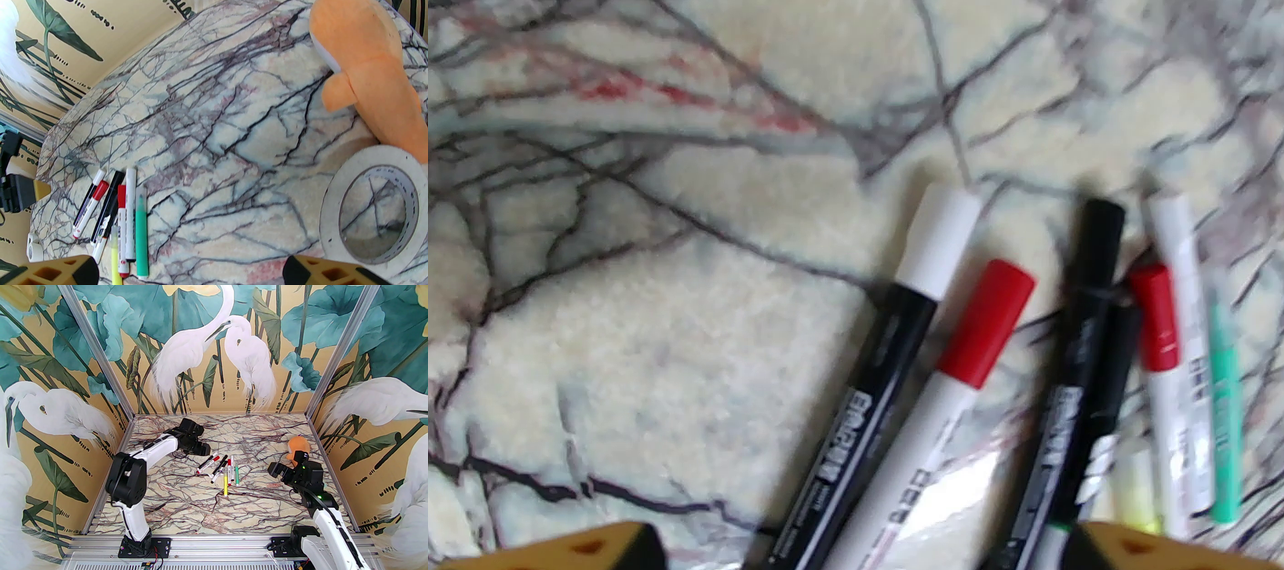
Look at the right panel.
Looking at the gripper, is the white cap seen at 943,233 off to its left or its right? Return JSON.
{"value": "right"}
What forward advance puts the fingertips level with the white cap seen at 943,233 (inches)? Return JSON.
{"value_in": 3.6}
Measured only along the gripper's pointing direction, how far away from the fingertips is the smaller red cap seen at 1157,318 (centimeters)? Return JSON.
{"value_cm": 9.9}
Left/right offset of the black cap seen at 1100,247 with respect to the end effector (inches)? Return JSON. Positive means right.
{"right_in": 3.4}
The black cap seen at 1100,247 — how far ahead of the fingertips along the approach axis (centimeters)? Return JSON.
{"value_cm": 10.4}
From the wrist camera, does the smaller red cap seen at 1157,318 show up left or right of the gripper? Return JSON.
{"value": "right"}
